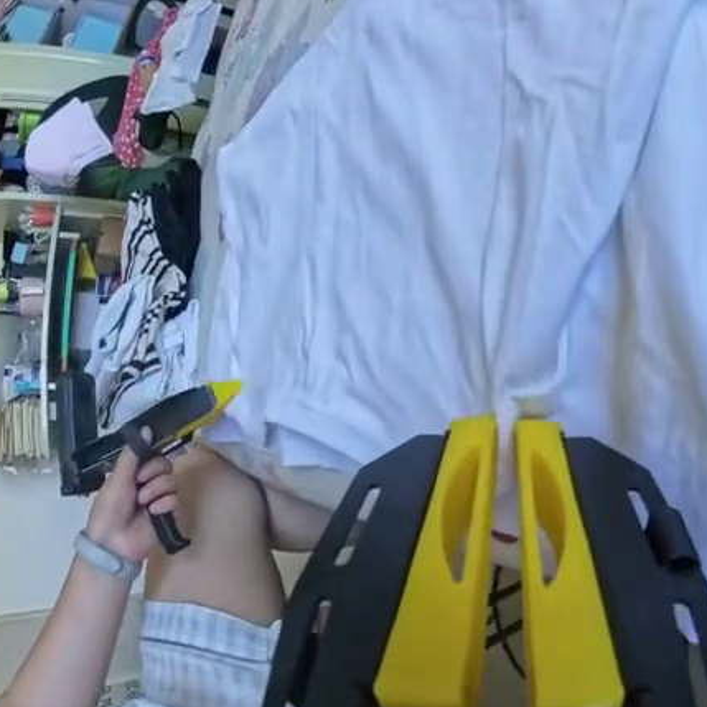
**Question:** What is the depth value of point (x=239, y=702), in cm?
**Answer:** 30.5 centimeters.

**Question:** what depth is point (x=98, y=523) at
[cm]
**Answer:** 37.6 centimeters.

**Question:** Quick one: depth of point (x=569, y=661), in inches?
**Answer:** 2.0 inches.

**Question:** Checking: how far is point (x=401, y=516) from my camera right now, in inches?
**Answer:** 3.4 inches.

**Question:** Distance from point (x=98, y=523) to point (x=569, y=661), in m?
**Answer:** 0.428 meters.

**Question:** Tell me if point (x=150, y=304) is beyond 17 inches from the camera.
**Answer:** Yes.

